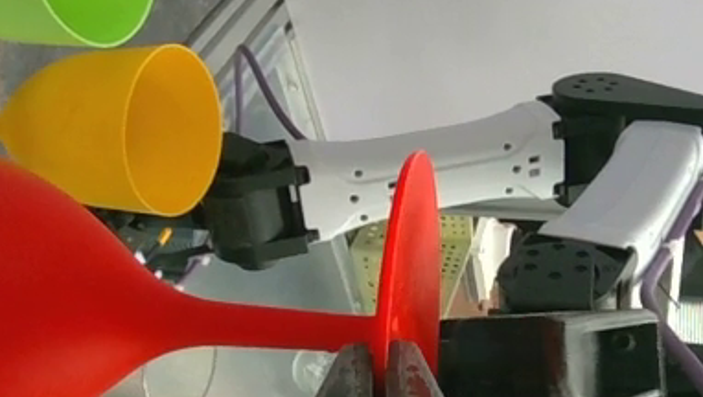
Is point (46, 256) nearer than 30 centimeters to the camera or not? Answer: Yes
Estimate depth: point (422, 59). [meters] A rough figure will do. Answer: Approx. 0.84 meters
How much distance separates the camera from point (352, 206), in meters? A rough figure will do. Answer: Approx. 0.56 meters
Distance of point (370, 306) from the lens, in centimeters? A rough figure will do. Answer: Approx. 109 centimeters
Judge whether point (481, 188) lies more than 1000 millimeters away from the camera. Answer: No
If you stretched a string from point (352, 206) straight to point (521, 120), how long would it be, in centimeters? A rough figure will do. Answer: Approx. 14 centimeters
